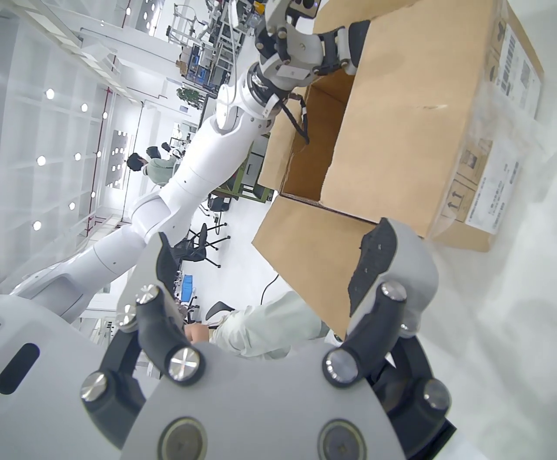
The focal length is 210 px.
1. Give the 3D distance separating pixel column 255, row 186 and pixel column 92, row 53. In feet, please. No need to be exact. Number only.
17
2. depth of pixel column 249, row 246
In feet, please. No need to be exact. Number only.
8
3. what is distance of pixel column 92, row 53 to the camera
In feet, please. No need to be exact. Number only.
13
